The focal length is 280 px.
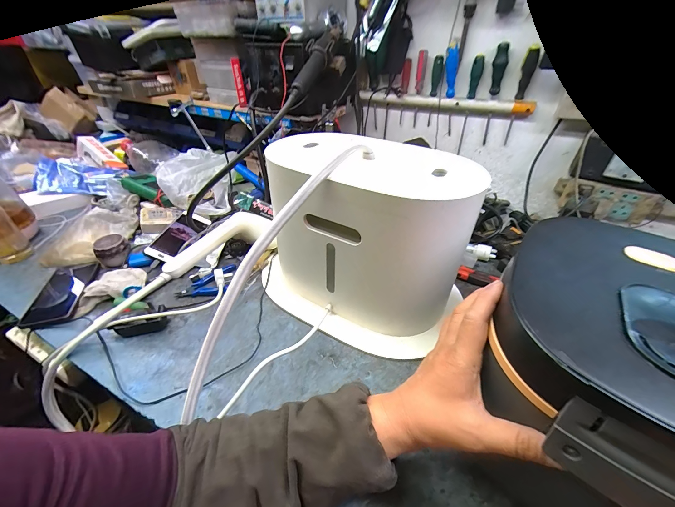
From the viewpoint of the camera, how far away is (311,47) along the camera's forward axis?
54.6 cm

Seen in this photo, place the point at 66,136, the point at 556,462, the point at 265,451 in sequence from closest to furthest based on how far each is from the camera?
1. the point at 556,462
2. the point at 265,451
3. the point at 66,136

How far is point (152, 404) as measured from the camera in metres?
0.393

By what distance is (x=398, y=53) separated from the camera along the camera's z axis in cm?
69.4

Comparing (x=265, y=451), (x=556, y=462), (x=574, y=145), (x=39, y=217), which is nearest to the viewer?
(x=556, y=462)

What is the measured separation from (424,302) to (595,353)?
235mm

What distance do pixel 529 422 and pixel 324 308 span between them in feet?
1.101

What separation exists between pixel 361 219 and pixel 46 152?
1201mm

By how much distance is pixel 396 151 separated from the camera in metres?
0.475

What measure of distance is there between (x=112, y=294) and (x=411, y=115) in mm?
816

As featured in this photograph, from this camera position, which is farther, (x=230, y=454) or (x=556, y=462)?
(x=230, y=454)

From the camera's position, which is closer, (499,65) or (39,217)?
(499,65)

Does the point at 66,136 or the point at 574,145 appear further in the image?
the point at 66,136

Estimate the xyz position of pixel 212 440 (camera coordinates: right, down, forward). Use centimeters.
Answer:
(-12.4, 18.4, 28.0)

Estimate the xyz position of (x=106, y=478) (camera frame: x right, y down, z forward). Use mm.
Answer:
(-177, 172, 217)

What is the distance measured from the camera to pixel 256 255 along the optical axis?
339 mm

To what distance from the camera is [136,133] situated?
3.431 ft

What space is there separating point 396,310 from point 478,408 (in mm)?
213

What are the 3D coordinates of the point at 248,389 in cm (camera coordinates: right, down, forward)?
(-12.9, 19.8, 41.3)

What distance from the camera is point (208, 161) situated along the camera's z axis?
78.9cm

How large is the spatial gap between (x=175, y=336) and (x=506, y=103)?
84.3cm

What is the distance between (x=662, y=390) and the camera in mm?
183

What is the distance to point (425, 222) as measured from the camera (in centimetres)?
35.0
